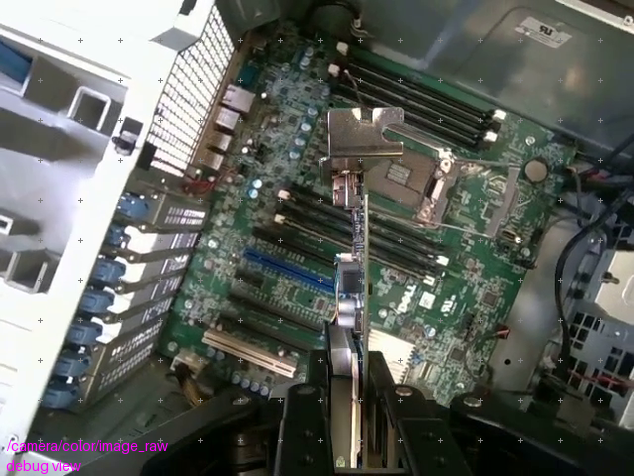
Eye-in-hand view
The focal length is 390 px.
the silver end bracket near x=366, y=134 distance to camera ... 127 mm
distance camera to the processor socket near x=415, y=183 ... 344 mm
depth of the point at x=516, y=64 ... 281 mm
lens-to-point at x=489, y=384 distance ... 364 mm
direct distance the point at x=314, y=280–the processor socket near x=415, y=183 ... 123 mm
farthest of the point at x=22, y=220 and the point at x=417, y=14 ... the point at x=22, y=220
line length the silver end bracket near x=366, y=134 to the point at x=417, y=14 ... 203 mm
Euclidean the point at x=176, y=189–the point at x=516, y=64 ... 264 mm
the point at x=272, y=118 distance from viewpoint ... 336 mm
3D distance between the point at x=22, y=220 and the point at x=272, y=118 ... 247 mm
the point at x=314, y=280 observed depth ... 344 mm
